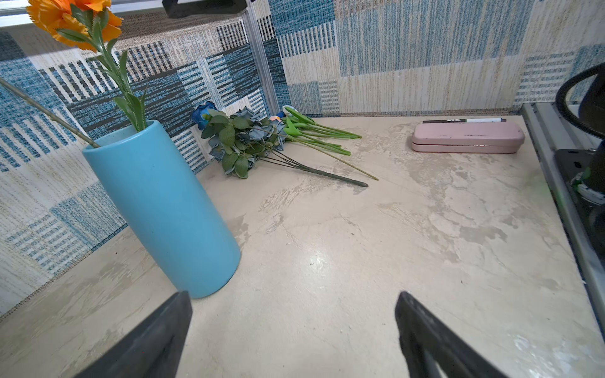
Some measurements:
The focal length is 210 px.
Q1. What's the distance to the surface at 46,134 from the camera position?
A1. I'd say 40.5 centimetres.

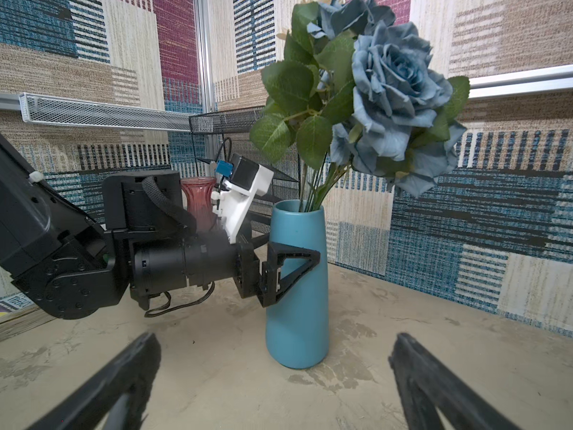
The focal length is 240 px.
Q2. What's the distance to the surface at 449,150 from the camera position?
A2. I'd say 24.8 centimetres.

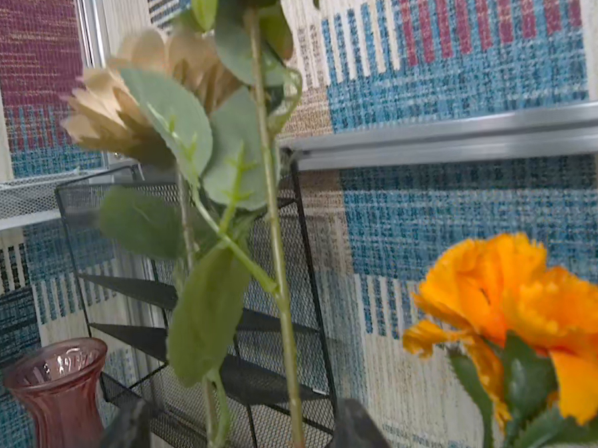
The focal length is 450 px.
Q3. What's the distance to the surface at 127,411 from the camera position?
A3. I'd say 8.9 centimetres.

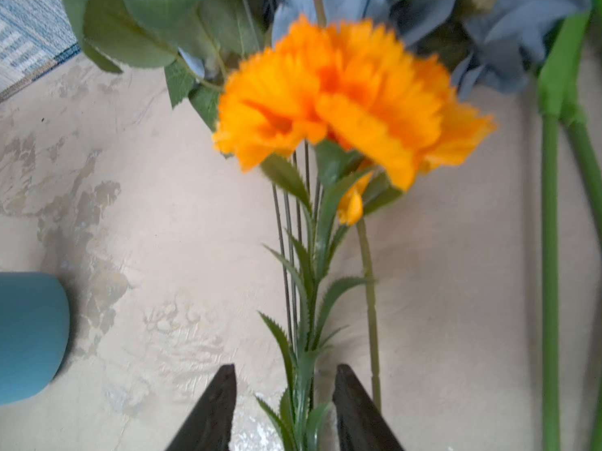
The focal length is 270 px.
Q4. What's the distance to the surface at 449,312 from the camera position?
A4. I'd say 13.7 centimetres.

